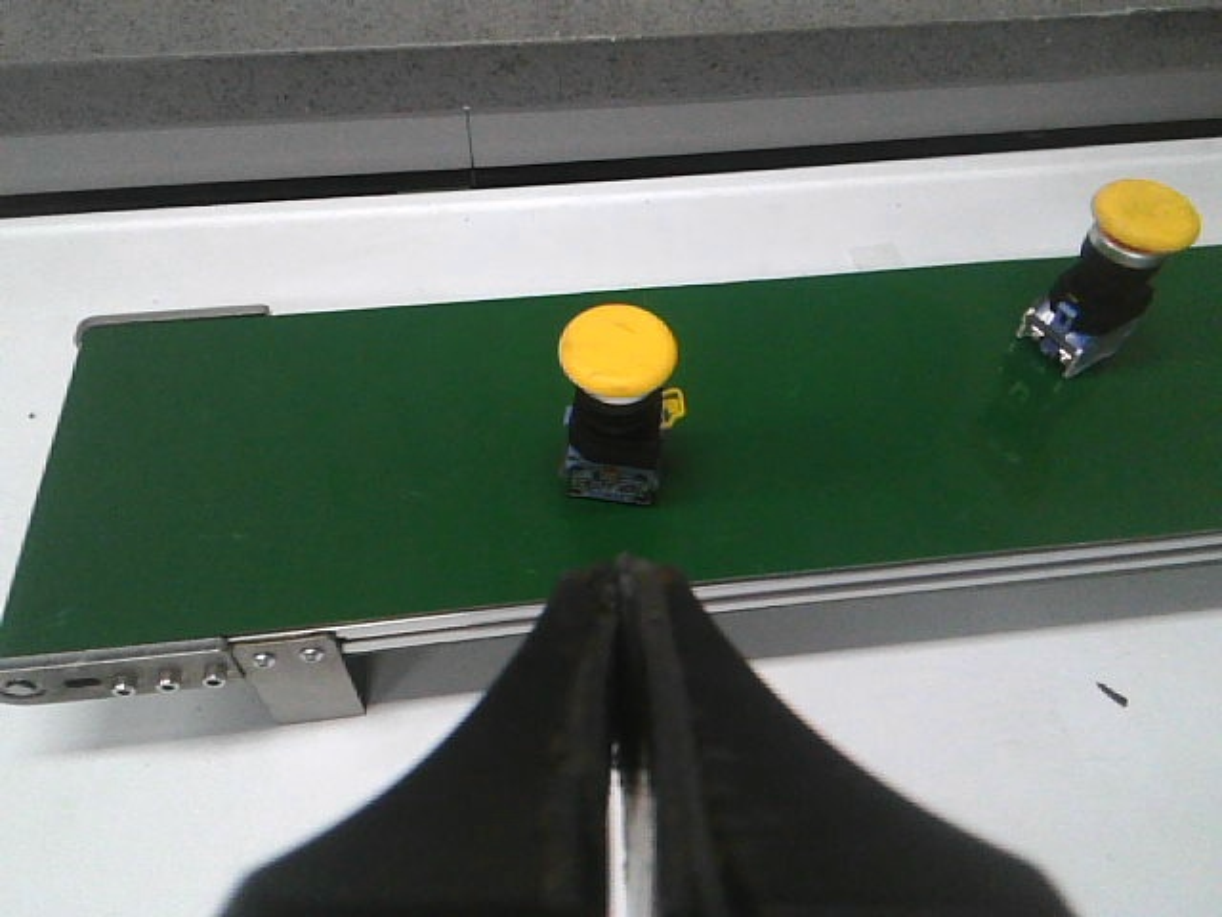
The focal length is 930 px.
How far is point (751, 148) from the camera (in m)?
0.57
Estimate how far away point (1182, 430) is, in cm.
37.1
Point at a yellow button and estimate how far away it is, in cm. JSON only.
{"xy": [617, 348], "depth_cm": 29.3}
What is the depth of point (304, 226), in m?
0.53
